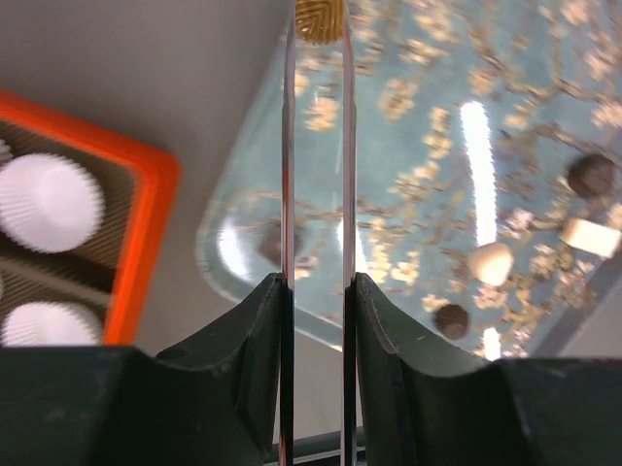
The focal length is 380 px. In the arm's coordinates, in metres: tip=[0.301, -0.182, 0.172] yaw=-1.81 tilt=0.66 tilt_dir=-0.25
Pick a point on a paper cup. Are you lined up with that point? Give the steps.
Paper cup: pixel (51, 198)
Where the gripper would land, going straight down: (319, 217)
Offset right in the picture ≈ -0.196 m
Offset up in the picture ≈ 0.020 m
Picture right, in the arm's axes = (cos(yaw), sin(yaw)) = (cos(-1.81), sin(-1.81)) = (-0.237, -0.972)
Picture up, in the arm's axes = (-sin(yaw), cos(yaw)) = (0.972, -0.237)
Move = offset right * picture right + offset up * picture up = -0.196 * (-0.237, -0.972) + 0.020 * (0.972, -0.237) = (0.066, 0.186) m
Goal = tip + move = (0.301, -0.182) + (0.066, 0.186) = (0.367, 0.004) m
Distance to move = sqrt(0.066^2 + 0.186^2) = 0.197 m
Lined up (within 0.02 m)? 0.197 >= 0.02, so no
